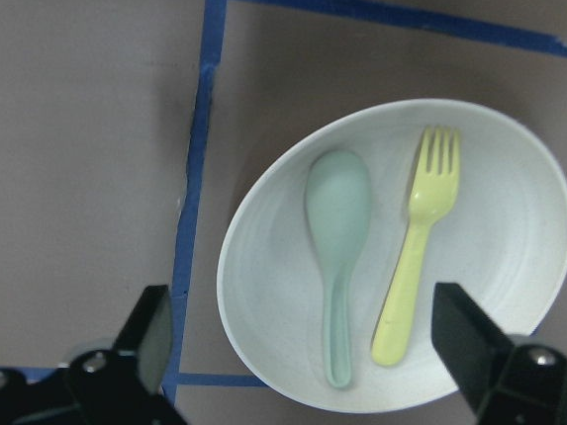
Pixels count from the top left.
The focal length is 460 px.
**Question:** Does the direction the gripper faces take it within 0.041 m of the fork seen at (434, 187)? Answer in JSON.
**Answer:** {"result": false}

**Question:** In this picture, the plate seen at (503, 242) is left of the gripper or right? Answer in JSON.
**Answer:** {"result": "right"}

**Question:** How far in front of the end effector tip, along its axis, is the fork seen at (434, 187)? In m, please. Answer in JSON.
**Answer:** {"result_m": 0.093}

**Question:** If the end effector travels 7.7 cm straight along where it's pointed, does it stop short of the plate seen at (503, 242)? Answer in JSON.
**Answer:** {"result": true}

